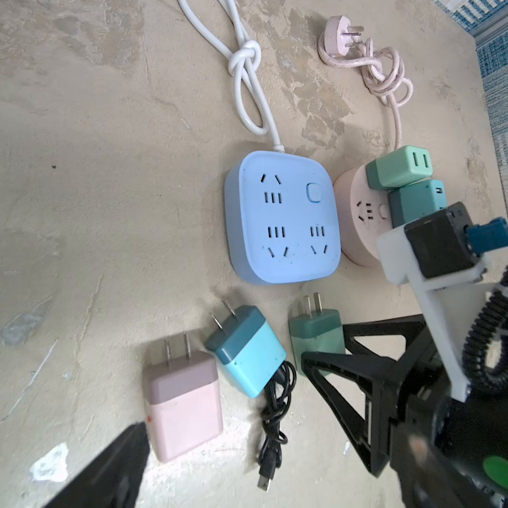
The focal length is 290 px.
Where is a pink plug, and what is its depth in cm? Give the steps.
Location: (183, 403)
Edges: (145, 401), (220, 393)
Size in pixels = √((220 − 145)² + (401 − 393)²) = 75 px
True size ≈ 4.3 cm
Distance from the camera = focal length × true size ÷ size in pixels = 290 × 4.3 ÷ 75 = 16.6 cm
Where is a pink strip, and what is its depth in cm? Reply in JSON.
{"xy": [360, 224], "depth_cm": 27.7}
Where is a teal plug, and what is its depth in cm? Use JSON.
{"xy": [246, 349], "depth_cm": 19.5}
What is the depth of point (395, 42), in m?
0.433
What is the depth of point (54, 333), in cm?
16.3
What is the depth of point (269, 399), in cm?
21.9
